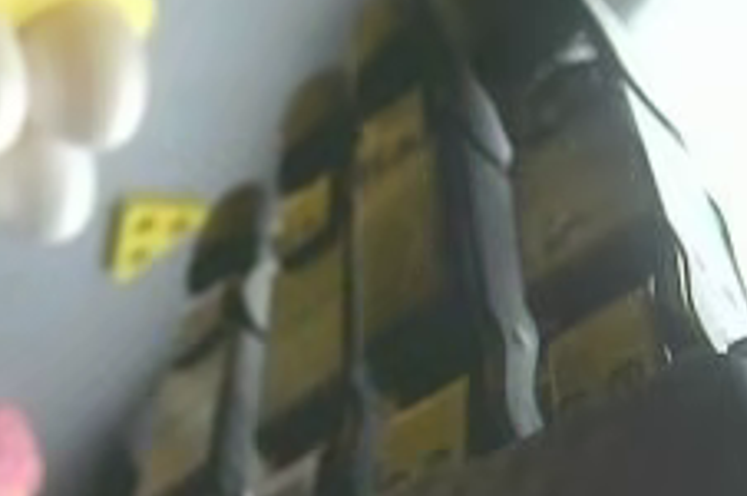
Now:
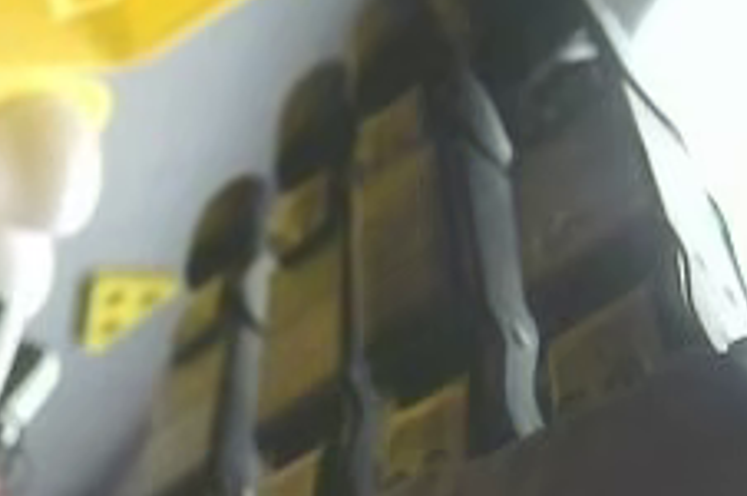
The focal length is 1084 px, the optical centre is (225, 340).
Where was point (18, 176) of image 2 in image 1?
[64, 86]
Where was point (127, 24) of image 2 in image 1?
out of view
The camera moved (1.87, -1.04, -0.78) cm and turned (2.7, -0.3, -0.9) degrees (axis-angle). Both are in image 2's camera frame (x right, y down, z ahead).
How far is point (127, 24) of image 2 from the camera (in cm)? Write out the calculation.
In image 1: out of view, so can't triangulate
Depth by eye ~ 32.4 cm
